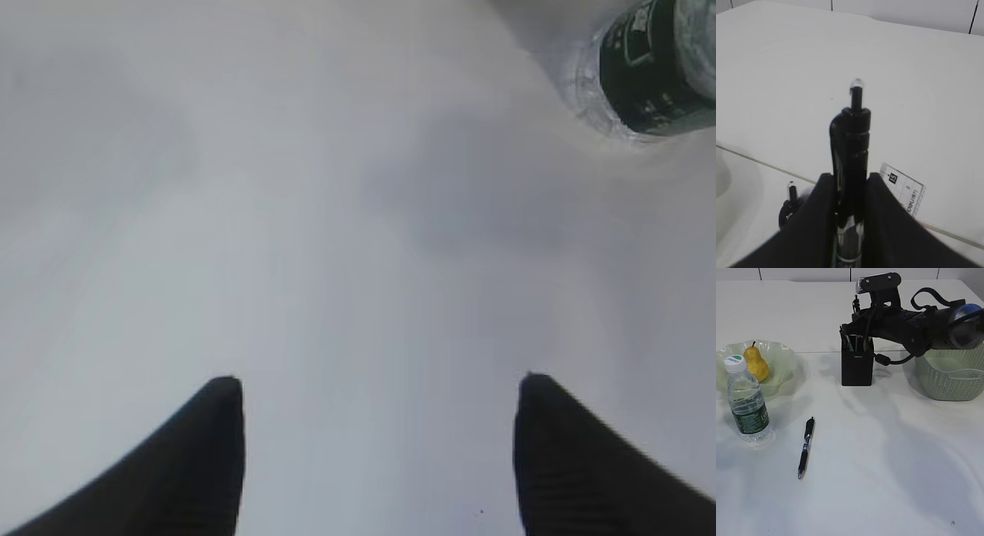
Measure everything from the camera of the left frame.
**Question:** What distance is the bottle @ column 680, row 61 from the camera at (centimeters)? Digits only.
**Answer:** 21.4

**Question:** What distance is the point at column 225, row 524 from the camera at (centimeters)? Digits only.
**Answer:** 10.7

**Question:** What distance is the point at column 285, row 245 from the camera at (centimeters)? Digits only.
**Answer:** 27.3

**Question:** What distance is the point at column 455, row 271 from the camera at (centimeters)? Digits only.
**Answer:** 28.3

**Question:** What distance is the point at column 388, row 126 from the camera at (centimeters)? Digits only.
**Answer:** 27.7

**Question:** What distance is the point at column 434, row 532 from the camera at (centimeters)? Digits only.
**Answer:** 28.6

